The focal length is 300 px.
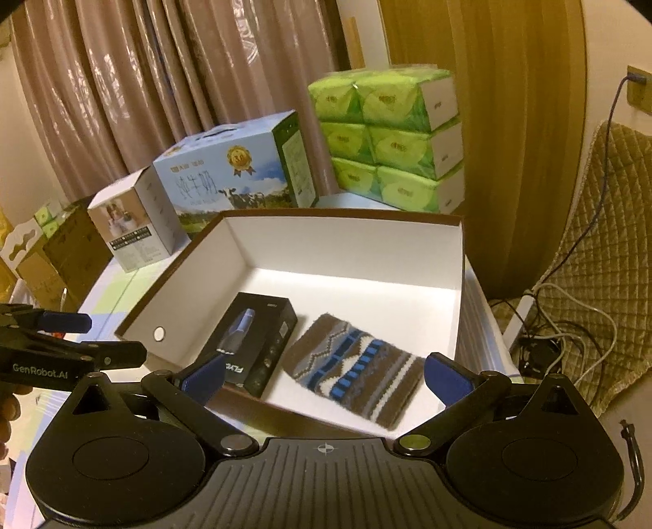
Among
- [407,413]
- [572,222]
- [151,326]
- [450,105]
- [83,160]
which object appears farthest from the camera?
[83,160]

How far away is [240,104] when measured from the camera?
1195 mm

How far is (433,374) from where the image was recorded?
119 mm

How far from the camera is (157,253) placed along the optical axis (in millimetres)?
590

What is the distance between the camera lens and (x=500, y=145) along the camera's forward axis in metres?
0.54

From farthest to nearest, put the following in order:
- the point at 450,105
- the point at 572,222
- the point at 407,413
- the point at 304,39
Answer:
the point at 304,39
the point at 572,222
the point at 450,105
the point at 407,413

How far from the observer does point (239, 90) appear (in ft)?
3.75

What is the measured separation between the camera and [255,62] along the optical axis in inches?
40.19

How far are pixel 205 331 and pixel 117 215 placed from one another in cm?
33.4

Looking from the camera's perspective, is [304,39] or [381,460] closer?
[381,460]

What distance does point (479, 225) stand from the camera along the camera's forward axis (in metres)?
0.68

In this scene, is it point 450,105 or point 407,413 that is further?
point 450,105

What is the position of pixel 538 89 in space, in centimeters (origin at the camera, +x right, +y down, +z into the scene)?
(46.1, -41.8, 44.0)

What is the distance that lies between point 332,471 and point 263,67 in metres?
1.38

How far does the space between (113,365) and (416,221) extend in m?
0.32

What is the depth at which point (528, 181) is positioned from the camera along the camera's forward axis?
23.41 inches

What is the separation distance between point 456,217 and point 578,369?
1.918 feet

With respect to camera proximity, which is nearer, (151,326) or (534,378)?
(151,326)

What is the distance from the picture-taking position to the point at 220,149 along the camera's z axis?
457 mm

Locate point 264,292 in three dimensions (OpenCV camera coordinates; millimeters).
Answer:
(-92, 15, 459)

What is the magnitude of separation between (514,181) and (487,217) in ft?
0.38

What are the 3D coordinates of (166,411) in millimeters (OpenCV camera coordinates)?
(-42, 34, 68)

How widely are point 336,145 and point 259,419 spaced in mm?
507
